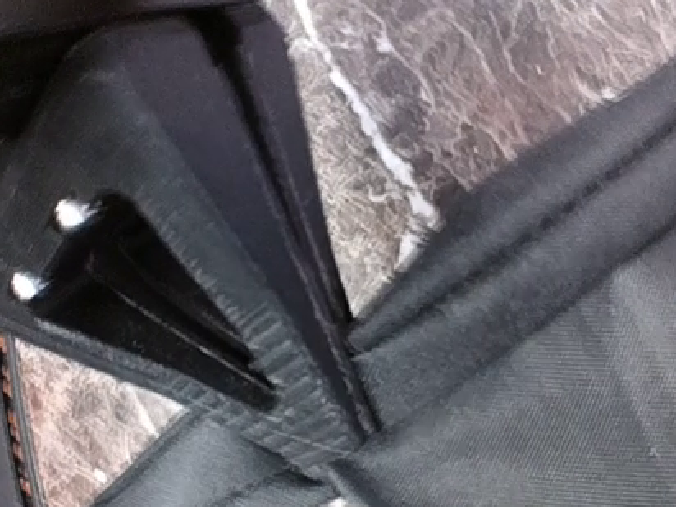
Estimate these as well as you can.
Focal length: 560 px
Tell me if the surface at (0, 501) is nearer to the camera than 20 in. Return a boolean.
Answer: True
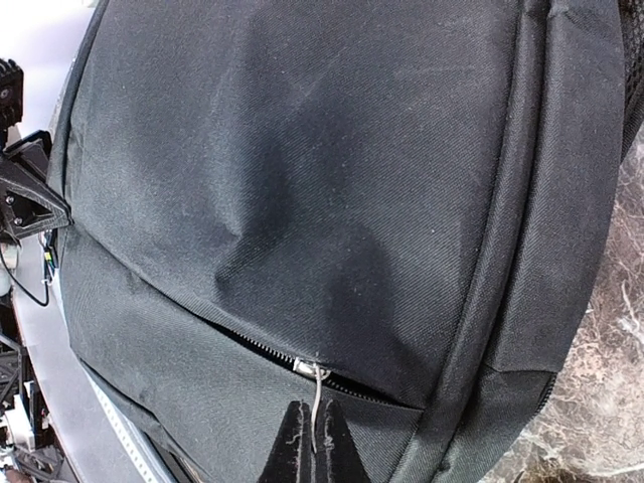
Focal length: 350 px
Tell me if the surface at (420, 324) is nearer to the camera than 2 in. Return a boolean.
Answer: False
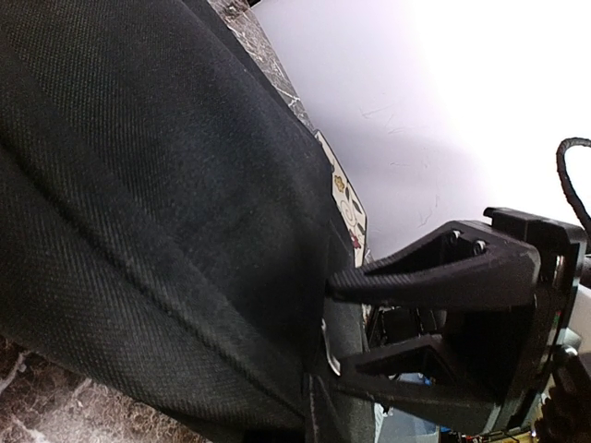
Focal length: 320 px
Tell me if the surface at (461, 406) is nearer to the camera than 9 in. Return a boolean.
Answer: True
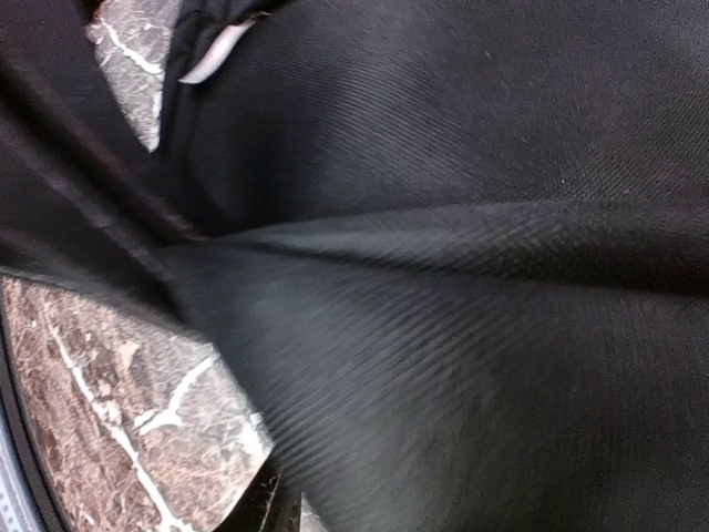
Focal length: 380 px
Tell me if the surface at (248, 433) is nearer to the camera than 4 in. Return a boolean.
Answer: False
